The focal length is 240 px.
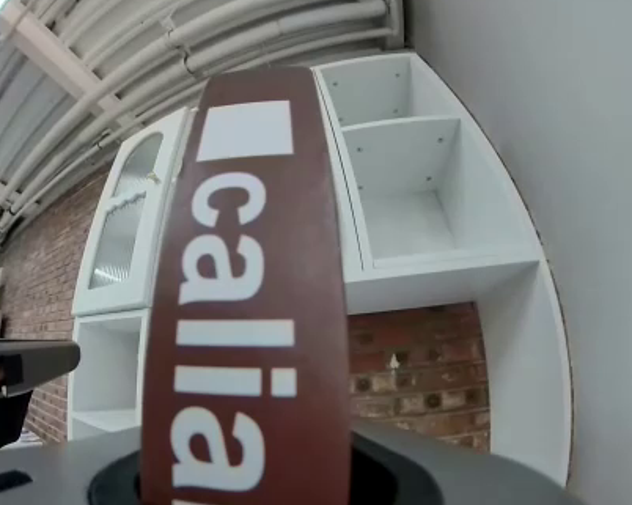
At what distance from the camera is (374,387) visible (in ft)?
1.744

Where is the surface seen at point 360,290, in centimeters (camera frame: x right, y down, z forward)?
(7.5, 6.1, 39.4)

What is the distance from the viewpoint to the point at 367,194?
26.15 inches

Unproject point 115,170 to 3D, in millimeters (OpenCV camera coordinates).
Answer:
(-626, -301, 603)

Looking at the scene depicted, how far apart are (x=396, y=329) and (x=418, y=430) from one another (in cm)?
25.8

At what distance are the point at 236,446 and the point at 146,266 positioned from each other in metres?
0.468

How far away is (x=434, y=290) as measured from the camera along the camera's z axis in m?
0.428

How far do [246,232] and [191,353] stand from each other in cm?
3.9

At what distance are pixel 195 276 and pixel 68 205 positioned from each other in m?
2.235

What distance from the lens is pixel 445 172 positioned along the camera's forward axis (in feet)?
1.924

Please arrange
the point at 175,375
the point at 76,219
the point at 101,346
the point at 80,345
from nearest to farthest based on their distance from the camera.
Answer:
the point at 175,375, the point at 80,345, the point at 101,346, the point at 76,219

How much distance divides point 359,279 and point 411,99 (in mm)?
650

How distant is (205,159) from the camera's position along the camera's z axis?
0.263 ft

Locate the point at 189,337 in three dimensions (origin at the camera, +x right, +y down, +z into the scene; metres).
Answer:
(-0.034, 0.022, 0.055)

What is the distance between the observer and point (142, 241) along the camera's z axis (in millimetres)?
425

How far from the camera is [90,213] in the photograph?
3.622 ft

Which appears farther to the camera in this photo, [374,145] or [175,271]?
[374,145]

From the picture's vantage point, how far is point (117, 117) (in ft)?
3.495

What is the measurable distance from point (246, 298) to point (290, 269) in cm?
1.5

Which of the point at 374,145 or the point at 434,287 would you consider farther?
the point at 374,145

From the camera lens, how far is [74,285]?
2.847 ft

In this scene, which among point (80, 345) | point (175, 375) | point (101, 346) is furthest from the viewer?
point (101, 346)

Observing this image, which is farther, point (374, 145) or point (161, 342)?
point (374, 145)
